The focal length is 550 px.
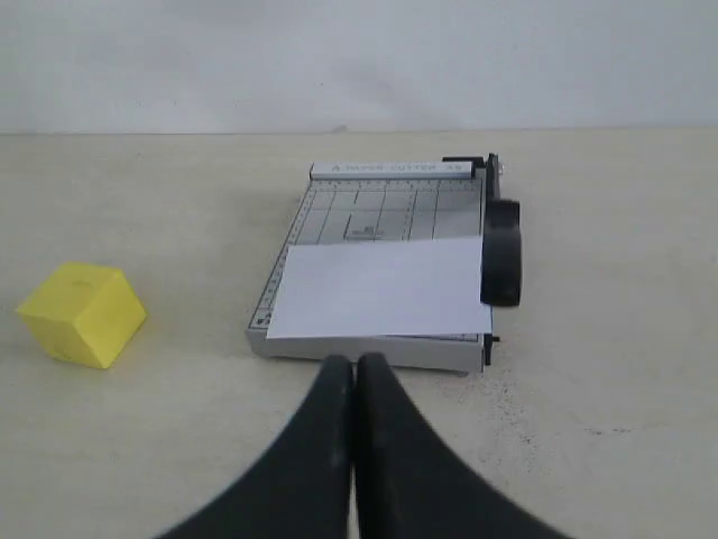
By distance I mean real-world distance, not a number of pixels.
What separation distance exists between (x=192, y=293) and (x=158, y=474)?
0.175 m

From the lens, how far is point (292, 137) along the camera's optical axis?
716 millimetres

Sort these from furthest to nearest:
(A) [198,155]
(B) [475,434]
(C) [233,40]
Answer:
(A) [198,155], (C) [233,40], (B) [475,434]

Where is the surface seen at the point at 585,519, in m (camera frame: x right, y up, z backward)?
(0.129, -0.155, -0.317)

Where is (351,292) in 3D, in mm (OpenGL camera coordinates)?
(-4, -37, -432)

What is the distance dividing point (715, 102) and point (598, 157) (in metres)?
0.134

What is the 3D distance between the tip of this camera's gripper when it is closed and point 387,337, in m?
0.276

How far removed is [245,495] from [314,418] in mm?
22

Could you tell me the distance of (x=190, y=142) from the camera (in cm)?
74.4

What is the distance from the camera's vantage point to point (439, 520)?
62 mm

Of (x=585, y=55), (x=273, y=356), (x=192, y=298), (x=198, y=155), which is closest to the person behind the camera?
(x=273, y=356)

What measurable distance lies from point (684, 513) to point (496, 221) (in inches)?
7.69

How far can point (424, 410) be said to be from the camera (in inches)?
15.22

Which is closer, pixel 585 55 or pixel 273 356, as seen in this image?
pixel 273 356

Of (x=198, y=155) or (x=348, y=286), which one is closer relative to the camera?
(x=348, y=286)

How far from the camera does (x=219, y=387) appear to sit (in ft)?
1.402

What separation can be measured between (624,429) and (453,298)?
5.41 inches

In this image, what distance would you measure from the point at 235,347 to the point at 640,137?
1.568ft

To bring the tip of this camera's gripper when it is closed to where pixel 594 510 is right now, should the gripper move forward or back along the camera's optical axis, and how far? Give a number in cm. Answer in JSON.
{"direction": "forward", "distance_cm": 20.0}

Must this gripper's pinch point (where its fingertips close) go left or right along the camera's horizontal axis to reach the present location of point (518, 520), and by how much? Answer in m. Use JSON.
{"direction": "right", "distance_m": 0.019}

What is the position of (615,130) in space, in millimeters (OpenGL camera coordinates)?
(288, 128, -622)

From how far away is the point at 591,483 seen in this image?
1.090ft

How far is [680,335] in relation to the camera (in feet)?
1.324

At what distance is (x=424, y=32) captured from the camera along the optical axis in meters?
0.597

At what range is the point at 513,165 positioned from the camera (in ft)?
1.961

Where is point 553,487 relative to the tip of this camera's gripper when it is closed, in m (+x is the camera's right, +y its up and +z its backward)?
(0.118, -0.113, -0.213)

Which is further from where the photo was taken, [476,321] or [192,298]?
[192,298]
